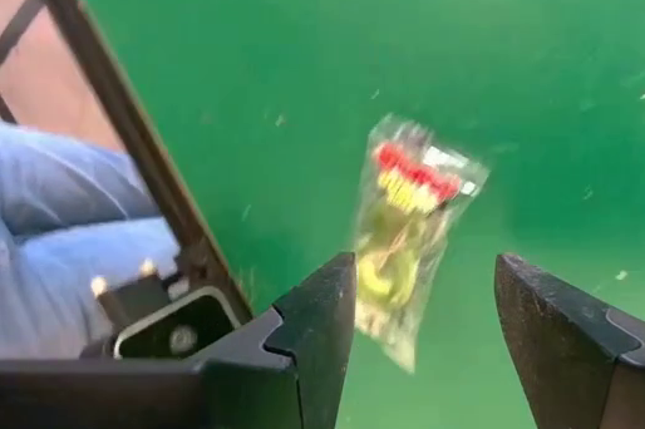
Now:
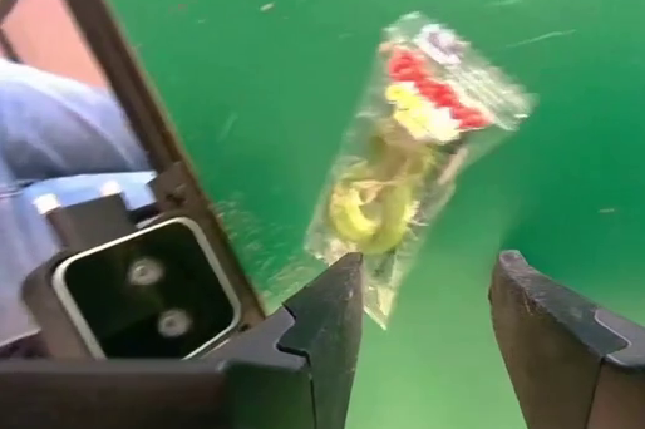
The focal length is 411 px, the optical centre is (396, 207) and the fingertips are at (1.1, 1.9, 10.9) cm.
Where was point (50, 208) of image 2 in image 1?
[101, 291]
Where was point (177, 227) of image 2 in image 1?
[206, 298]
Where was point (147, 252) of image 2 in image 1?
[182, 321]
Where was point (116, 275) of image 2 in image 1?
[159, 343]
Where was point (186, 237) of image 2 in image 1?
[213, 306]
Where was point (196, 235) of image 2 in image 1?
[221, 302]
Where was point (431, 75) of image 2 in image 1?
[409, 162]
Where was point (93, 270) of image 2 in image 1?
[142, 342]
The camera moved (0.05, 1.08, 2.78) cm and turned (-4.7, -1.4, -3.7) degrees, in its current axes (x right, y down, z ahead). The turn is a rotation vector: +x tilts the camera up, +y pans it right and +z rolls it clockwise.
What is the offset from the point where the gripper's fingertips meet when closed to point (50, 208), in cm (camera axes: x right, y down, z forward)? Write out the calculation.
In image 1: (101, 291)
Lens distortion: small
Corrected for the turn = (101, 291) rotated by (4.7, 1.4, 3.7) degrees = (116, 237)
Parallax in x = 116 - 50 = 66 px
Pixels from centre = 116 - 396 = -280 px
Depth = (focal length * move right - pixels from centre * move ahead) / parallax = (411 * 0.05 - (-280) * 2.78) / 66 = (20.55 - (-778.4)) / 66 = 798.95 / 66 = 12.1 cm
Right of the camera ≈ -10.4 cm
Down from the camera ≈ 0.1 cm
From the fingertips = (right, down, depth) - fingertips = (-10.4, 0.1, 12.1) - (1.1, 1.9, 10.9) = (-11.5, -1.8, 1.2) cm
Is that point where the fingertips would close? no
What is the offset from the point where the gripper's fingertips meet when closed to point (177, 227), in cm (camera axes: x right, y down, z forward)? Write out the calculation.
In image 1: (206, 298)
Lens distortion: small
Corrected for the turn = (206, 298) rotated by (4.7, 1.4, 3.7) degrees = (216, 251)
Parallax in x = 216 - 177 = 39 px
Pixels from centre = 216 - 396 = -180 px
Depth = (focal length * move right - pixels from centre * move ahead) / parallax = (411 * 0.05 - (-180) * 2.78) / 39 = (20.55 - (-500.4)) / 39 = 520.95 / 39 = 13.4 cm
Right of the camera = (x - centre x) * depth / focal length = (177 - 396) * 13.4 / 411 = -7.1 cm
Down from the camera = (y - centre y) * depth / focal length = (227 - 207) * 13.4 / 411 = 0.7 cm
From the fingertips = (right, down, depth) - fingertips = (-7.1, 0.7, 13.4) - (1.1, 1.9, 10.9) = (-8.2, -1.2, 2.5) cm
Is that point where the fingertips would close? no
